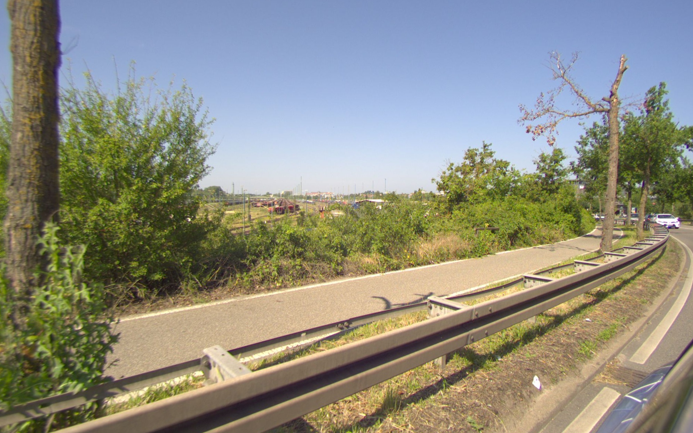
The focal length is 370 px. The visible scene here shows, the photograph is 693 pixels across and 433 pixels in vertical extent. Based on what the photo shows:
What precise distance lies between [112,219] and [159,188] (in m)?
0.75

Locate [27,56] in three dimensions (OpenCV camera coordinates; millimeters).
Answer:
(-1430, -692, 1625)

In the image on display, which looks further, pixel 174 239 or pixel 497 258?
pixel 497 258

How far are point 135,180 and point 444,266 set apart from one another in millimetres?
6596

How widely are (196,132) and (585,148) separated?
18817mm

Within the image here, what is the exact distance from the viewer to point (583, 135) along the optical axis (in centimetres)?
1759

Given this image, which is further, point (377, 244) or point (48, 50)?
point (377, 244)

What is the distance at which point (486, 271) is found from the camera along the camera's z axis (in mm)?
8258

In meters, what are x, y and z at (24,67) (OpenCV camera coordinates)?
(-1.45, -0.65, 1.63)

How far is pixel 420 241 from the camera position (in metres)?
10.0

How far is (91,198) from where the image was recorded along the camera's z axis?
14.9 ft

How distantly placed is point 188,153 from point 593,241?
18372 millimetres

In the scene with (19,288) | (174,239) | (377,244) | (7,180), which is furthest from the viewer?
(377,244)

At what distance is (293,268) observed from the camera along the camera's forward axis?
6392 millimetres

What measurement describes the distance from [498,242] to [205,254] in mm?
9270

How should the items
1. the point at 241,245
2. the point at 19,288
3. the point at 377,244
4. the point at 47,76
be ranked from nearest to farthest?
the point at 47,76
the point at 19,288
the point at 241,245
the point at 377,244

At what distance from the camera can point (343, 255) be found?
7.79 meters

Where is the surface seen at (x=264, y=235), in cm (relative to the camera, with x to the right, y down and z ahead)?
(-153, 35, 686)

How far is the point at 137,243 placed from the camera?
4622 mm

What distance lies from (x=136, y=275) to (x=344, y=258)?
379 cm

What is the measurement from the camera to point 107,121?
452cm

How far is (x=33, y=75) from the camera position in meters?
1.63

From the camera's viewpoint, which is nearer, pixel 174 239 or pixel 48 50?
pixel 48 50
